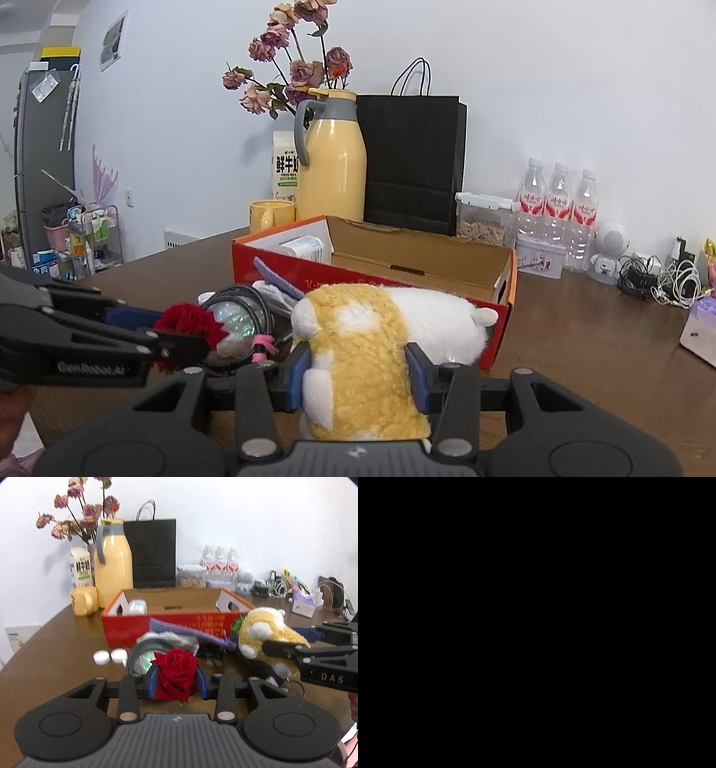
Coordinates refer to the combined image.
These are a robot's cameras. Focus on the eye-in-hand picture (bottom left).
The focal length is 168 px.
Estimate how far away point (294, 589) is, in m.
0.758
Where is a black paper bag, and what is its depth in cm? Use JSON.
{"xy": [154, 553], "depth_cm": 62.3}
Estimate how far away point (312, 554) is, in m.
0.792
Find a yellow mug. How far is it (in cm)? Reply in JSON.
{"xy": [84, 601], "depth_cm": 46.4}
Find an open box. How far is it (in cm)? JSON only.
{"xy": [125, 625], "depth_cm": 30.4}
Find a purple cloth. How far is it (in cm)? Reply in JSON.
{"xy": [179, 631], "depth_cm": 25.8}
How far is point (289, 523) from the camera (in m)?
0.697
